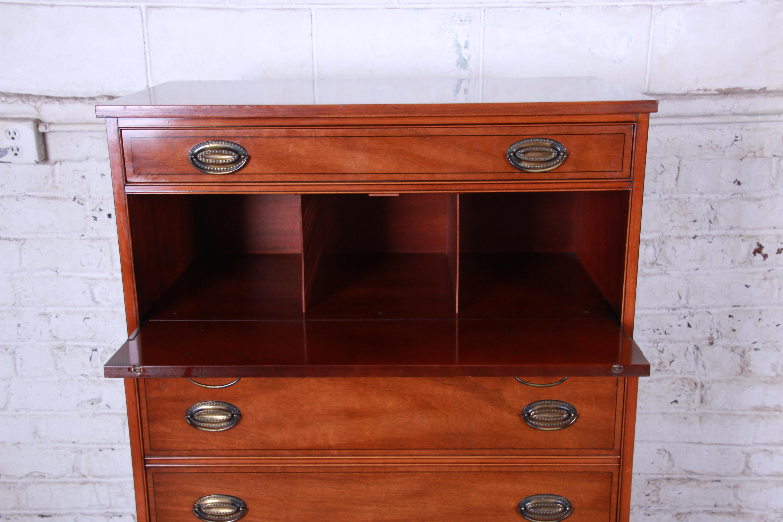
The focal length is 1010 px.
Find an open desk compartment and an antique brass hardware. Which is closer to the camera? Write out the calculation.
Open desk compartment: at (379, 284), depth ≈ 188.2 cm
Antique brass hardware: at (536, 154), depth ≈ 158.6 cm
Depths: 158.6 < 188.2
Answer: antique brass hardware
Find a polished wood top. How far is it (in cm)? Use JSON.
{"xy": [377, 93], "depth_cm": 175.0}
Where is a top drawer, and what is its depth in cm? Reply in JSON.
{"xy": [377, 152], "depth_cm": 158.4}
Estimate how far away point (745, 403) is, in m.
2.242
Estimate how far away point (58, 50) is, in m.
2.042
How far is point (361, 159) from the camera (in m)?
1.587
